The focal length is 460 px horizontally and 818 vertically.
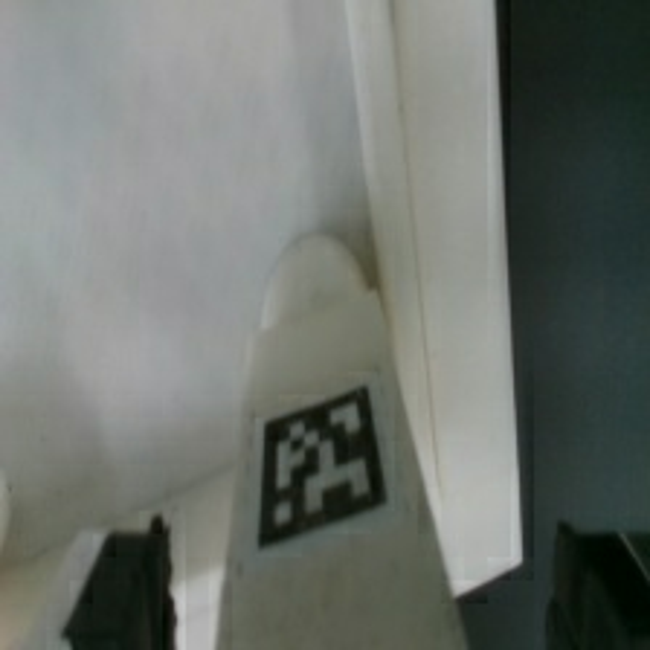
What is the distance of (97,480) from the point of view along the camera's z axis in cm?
14.3

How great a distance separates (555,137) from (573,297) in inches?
1.21

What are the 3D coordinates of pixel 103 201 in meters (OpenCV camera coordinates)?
(-0.061, -0.018, 0.125)

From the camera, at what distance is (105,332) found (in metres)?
0.133

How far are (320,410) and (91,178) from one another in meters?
0.079

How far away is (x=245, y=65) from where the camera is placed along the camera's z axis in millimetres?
120

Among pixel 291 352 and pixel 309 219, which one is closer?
pixel 291 352

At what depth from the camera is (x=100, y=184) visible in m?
0.124

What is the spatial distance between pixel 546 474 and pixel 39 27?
0.171m

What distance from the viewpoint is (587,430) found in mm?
158

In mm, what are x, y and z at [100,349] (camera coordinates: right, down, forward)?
(-67, 5, 134)

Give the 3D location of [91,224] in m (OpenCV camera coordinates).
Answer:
(-0.065, -0.015, 0.126)

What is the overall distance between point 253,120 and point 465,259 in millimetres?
59

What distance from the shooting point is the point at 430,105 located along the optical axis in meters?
0.102

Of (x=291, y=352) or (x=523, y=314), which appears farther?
(x=523, y=314)

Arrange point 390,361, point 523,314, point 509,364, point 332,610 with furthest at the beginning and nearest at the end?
point 523,314 > point 509,364 > point 390,361 > point 332,610

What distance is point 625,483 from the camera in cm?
16.5

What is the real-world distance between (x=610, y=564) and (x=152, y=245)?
115 millimetres

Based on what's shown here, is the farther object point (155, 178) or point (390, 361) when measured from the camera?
point (155, 178)

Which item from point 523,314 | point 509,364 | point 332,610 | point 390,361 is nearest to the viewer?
point 332,610

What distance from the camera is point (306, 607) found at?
6.2 cm

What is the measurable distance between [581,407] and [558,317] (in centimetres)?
2.3

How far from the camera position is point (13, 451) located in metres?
0.139
